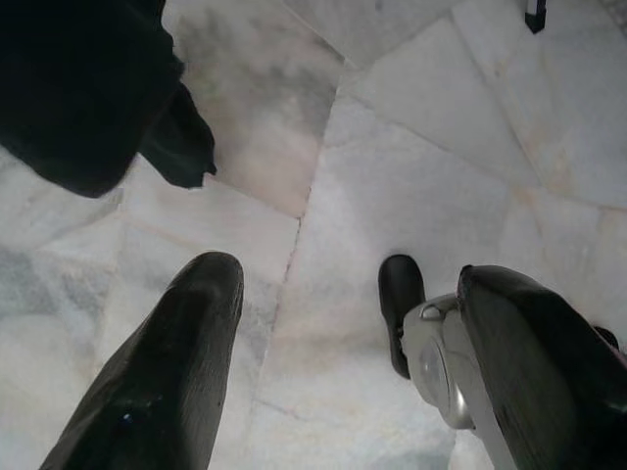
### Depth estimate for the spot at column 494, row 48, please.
0.678 m

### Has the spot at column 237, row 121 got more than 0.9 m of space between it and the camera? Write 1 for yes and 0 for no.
0

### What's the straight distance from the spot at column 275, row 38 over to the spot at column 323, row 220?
0.331 m

